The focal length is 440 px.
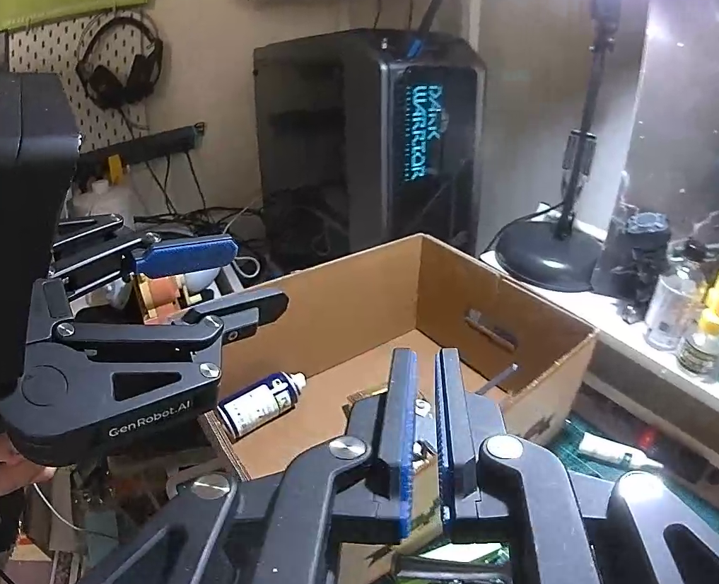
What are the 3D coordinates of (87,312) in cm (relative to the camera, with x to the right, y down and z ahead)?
(-49.9, 4.7, 68.5)

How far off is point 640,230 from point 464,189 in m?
0.297

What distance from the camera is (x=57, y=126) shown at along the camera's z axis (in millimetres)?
82

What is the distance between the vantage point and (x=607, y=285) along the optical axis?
1.422ft

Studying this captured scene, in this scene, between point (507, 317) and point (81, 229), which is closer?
point (81, 229)

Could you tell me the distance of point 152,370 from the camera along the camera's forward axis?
0.140m

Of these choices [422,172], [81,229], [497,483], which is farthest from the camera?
[422,172]

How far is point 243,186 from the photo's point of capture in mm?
1045

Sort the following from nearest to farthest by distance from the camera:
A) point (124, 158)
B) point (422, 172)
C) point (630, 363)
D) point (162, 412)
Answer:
1. point (162, 412)
2. point (630, 363)
3. point (422, 172)
4. point (124, 158)

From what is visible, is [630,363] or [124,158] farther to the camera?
[124,158]

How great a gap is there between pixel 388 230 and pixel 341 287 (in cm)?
11.2

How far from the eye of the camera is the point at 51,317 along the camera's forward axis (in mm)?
137

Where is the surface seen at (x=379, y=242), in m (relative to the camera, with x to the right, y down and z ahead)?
(0.027, -0.067, 0.595)

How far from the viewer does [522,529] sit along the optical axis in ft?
0.208

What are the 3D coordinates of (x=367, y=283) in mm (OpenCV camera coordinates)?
(10, -10, 546)

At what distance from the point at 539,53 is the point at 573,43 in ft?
0.200

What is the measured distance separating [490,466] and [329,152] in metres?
0.620

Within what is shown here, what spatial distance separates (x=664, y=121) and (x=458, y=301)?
1.088 ft

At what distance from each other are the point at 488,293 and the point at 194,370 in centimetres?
40.7

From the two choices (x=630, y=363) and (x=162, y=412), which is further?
(x=630, y=363)

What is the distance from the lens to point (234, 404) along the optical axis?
45.6 centimetres

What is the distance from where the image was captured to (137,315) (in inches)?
26.01

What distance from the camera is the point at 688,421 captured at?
1.298 feet
